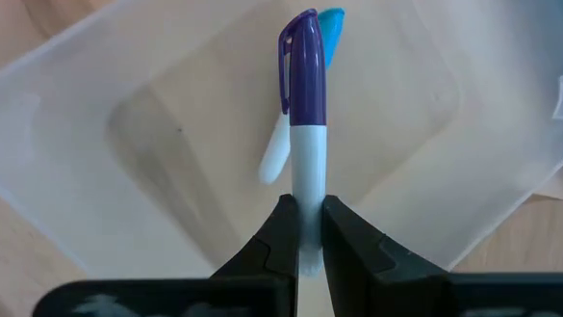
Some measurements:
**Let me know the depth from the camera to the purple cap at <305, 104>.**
0.10 m

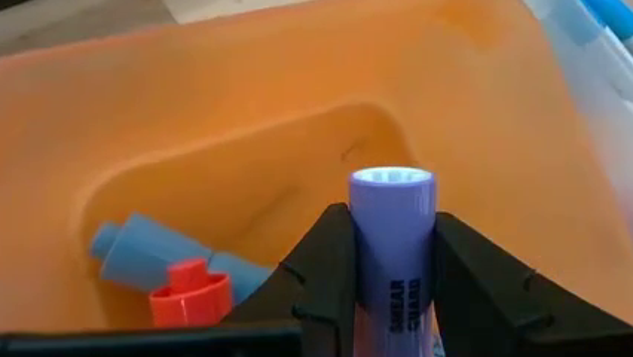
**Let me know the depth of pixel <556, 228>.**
0.13 m

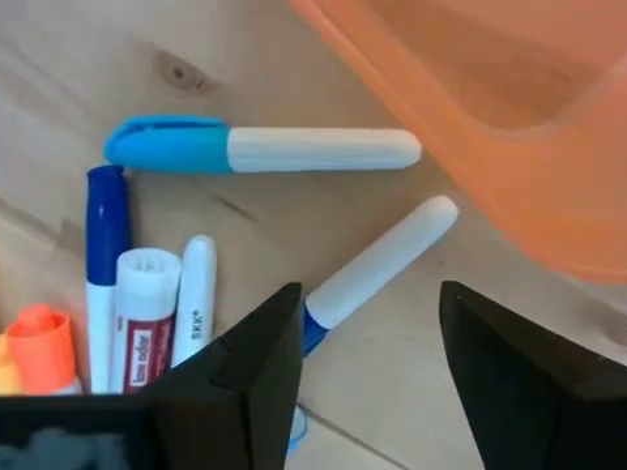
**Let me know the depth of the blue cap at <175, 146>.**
0.12 m

